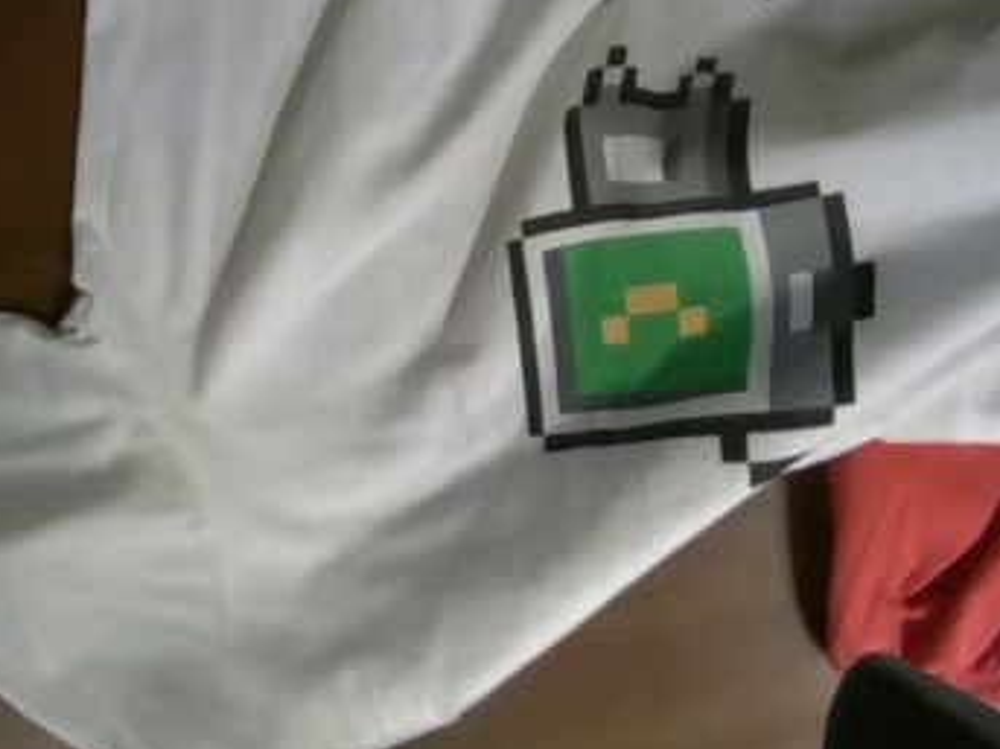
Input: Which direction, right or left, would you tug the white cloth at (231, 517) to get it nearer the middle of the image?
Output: Right.
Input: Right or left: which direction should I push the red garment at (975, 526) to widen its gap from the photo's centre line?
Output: Right.
